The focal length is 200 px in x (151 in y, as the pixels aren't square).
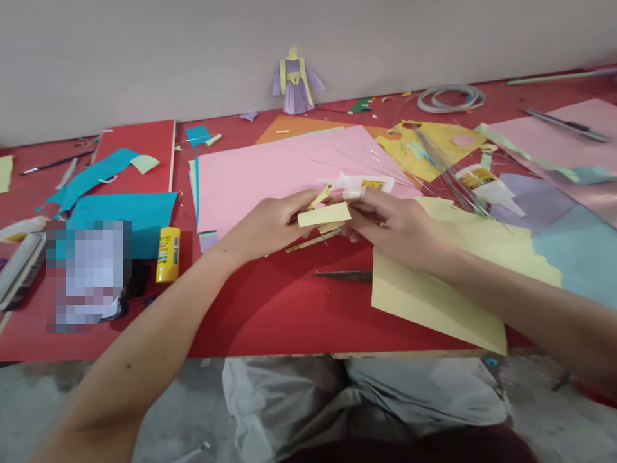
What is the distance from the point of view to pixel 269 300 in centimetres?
23.3

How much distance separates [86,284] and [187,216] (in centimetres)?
17.5

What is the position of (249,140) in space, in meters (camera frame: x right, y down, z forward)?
(-0.111, -0.225, 0.362)

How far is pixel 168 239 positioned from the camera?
254 mm

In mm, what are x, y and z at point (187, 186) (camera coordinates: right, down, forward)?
(-209, -103, 321)

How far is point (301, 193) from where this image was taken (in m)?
0.203

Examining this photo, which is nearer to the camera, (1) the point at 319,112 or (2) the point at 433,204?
(2) the point at 433,204

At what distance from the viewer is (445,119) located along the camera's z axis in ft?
1.230

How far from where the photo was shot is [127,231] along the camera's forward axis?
234 millimetres

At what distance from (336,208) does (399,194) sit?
0.160 m

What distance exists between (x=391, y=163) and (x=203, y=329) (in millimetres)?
398

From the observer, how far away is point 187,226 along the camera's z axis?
0.286 m

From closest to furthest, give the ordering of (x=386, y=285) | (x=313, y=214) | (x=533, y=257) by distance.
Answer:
(x=313, y=214)
(x=386, y=285)
(x=533, y=257)

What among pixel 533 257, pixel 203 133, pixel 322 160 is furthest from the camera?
pixel 203 133

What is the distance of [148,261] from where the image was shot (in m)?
0.264

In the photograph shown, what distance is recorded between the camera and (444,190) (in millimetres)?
309

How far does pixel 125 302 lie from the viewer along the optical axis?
205 mm

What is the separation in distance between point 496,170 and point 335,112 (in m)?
0.296

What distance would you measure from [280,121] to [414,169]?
27.6 centimetres

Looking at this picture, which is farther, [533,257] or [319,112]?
[319,112]

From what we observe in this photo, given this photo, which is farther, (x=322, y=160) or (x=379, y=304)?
(x=322, y=160)

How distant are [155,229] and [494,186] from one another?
1.535 ft

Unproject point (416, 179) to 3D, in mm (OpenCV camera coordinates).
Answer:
(155, -101, 317)
